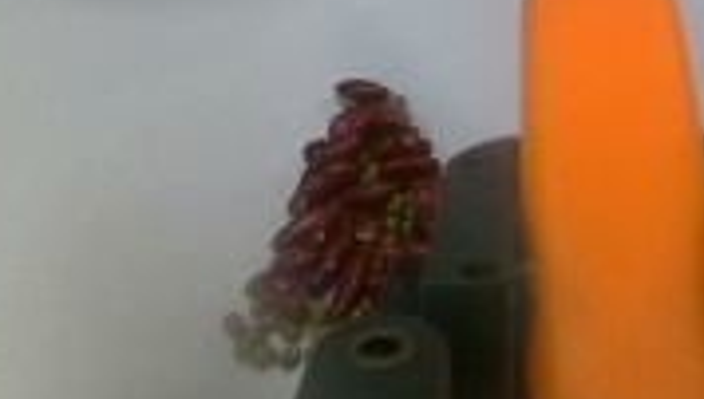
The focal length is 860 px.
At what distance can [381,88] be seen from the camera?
0.781 feet

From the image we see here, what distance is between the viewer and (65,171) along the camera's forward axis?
253mm

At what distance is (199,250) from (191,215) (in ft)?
0.041

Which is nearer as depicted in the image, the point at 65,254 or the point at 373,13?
the point at 65,254

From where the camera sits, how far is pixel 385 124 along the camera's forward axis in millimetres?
224

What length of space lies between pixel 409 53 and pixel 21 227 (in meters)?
0.112

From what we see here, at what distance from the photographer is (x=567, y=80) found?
0.356ft

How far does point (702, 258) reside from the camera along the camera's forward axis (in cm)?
8.3

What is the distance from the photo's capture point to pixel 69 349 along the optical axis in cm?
21.4

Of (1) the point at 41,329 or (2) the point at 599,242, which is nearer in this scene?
(2) the point at 599,242

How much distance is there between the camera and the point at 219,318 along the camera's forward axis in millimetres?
209

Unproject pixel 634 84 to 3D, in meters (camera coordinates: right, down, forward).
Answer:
(0.036, -0.015, 0.104)

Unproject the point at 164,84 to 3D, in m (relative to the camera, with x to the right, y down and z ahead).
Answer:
(-0.053, -0.034, 0.267)

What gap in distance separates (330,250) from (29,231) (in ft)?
0.279

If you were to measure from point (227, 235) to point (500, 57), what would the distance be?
89mm

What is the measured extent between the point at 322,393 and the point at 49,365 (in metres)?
0.159

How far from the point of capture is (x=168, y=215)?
23.4cm

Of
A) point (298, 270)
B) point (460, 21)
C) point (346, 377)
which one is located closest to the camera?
point (346, 377)

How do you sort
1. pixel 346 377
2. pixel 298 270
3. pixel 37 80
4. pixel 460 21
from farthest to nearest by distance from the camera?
pixel 37 80, pixel 460 21, pixel 298 270, pixel 346 377

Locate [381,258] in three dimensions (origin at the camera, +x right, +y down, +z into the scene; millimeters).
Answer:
(8, 13, 201)

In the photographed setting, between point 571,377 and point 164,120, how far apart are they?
196mm

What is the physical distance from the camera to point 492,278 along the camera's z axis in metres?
0.077
